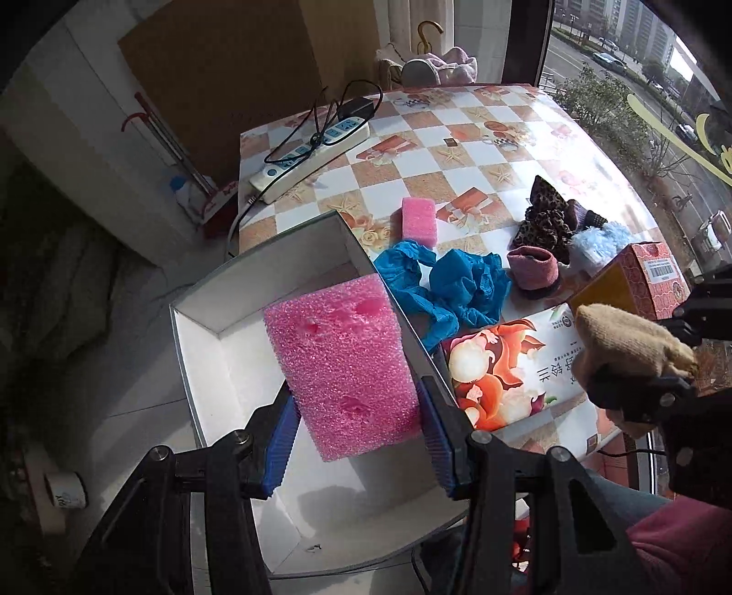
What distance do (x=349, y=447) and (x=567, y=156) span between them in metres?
0.616

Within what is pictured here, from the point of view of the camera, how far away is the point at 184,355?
23.5 cm

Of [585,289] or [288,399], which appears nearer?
[288,399]

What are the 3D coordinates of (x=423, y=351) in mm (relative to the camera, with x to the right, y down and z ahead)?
(47, 29, 202)

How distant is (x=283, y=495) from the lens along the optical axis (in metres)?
0.257

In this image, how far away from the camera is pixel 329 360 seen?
0.101m

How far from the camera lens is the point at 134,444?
850 mm

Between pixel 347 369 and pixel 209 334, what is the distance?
276 millimetres

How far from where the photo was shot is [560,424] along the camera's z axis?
0.793 feet

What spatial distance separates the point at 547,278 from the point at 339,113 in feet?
1.422

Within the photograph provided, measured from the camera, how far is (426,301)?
288mm

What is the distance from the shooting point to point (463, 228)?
0.347 m

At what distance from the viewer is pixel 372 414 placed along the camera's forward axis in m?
0.105

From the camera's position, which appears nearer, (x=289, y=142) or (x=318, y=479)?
(x=318, y=479)

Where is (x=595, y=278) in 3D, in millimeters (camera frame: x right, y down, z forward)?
(250, -35, 218)

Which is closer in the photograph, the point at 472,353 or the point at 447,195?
the point at 472,353

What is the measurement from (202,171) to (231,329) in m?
1.037

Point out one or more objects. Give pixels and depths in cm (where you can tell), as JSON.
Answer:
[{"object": "grey tiled floor", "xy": [137, 389], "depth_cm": 93.2}, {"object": "window", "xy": [641, 92]}]
